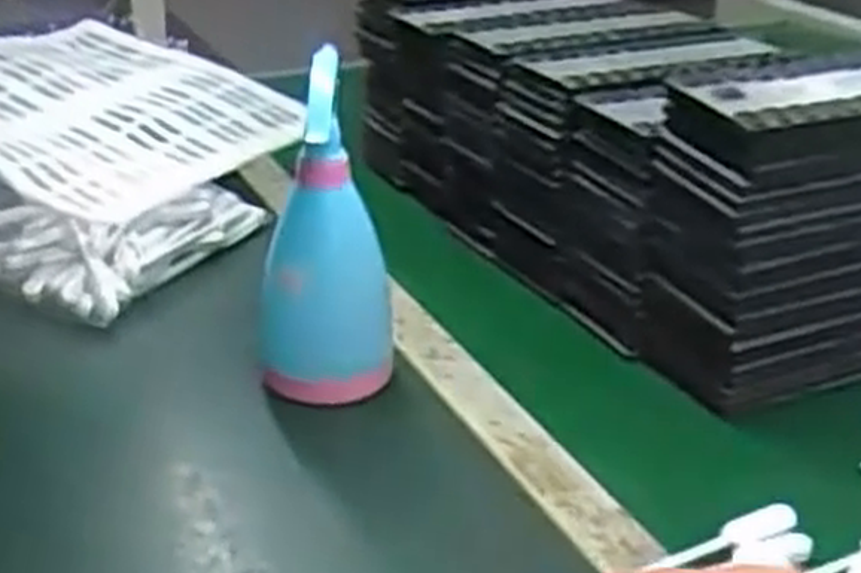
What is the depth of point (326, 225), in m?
0.671
